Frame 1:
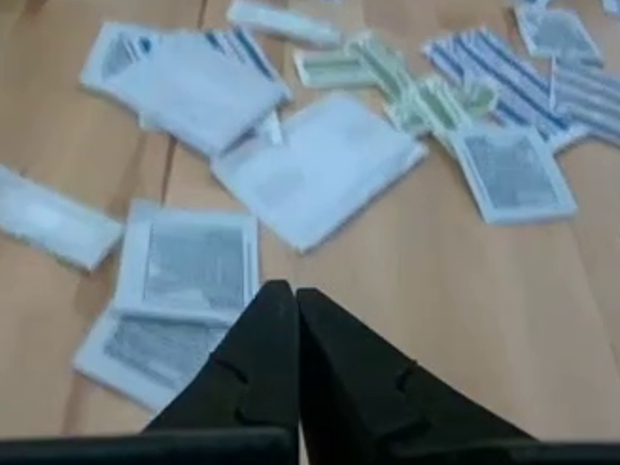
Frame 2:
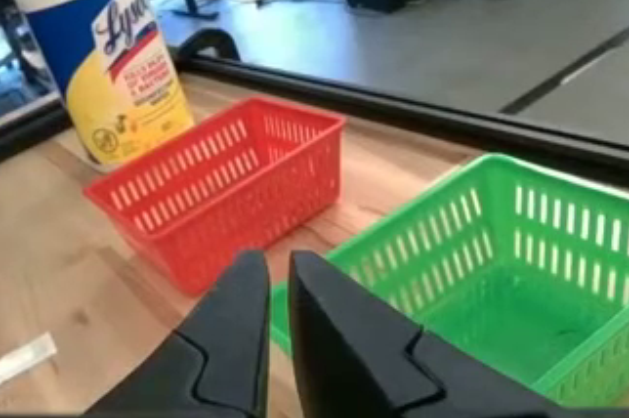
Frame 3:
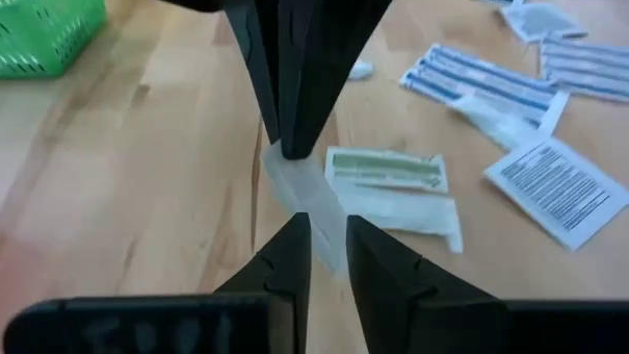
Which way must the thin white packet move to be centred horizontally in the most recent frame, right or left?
left
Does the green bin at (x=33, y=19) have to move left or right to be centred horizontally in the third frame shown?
right
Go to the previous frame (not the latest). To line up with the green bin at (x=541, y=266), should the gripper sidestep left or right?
right
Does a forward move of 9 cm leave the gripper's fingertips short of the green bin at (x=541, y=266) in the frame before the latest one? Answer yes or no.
yes
